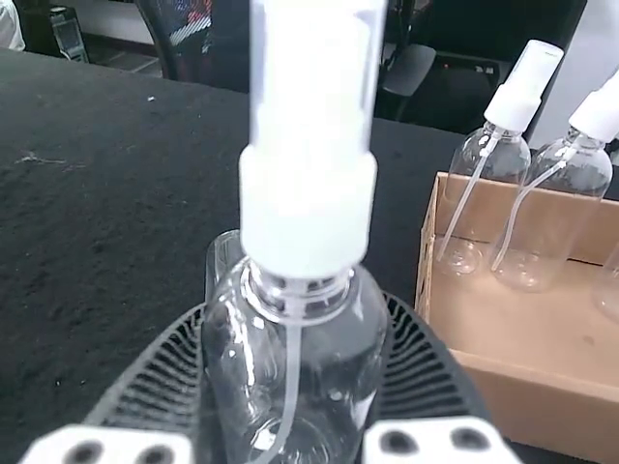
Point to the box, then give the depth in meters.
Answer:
(522, 333), 0.246 meters

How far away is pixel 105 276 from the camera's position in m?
0.273

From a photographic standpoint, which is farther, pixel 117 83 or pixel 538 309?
pixel 117 83

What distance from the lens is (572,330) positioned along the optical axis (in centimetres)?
24.9

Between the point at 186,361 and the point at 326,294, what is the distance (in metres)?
0.036

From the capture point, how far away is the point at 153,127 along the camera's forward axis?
40.2 cm

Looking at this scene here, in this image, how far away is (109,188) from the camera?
1.104 ft

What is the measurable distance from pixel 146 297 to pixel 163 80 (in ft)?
0.967

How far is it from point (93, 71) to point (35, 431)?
16.09 inches

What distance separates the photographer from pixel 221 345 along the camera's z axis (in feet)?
0.330

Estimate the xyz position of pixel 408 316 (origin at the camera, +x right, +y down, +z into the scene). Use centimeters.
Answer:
(2.6, 2.2, 10.9)

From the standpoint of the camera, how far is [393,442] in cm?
7.8

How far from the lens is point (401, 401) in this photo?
0.298ft

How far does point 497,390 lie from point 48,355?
22.1cm

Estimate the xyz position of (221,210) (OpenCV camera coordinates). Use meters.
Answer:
(-0.060, -0.012, 0.319)

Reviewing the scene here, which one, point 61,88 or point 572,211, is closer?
point 572,211

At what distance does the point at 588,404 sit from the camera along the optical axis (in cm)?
17.1

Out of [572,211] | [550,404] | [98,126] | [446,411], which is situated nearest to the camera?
[446,411]
